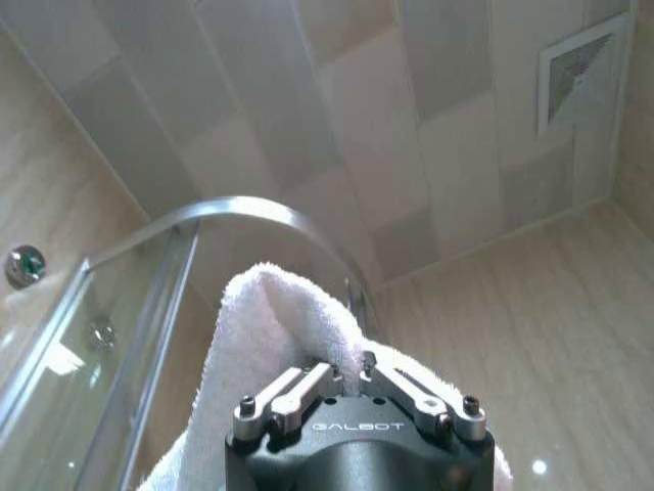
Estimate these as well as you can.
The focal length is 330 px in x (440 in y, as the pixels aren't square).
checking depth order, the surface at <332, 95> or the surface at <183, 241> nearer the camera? surface at <183, 241>
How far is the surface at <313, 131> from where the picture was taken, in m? 1.27
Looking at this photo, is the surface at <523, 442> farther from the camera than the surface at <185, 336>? No
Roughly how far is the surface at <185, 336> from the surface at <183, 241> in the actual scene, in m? 0.63
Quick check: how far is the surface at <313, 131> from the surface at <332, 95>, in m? 0.13
